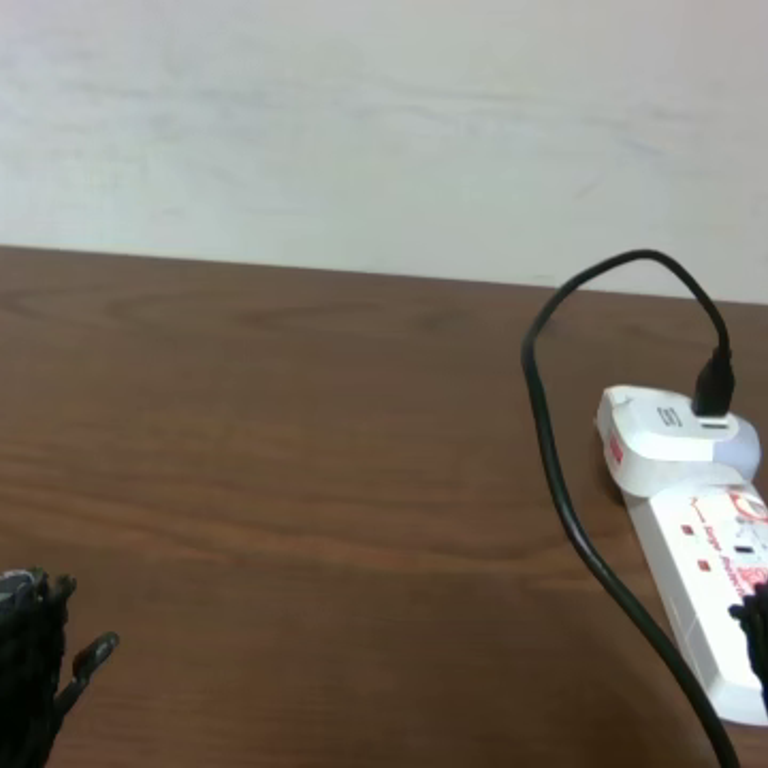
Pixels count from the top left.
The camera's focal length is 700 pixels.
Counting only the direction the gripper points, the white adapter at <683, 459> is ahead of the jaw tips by 0.213 m.
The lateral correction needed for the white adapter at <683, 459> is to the right.
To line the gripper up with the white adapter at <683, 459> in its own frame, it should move 0.136 m to the right and 0.100 m down.
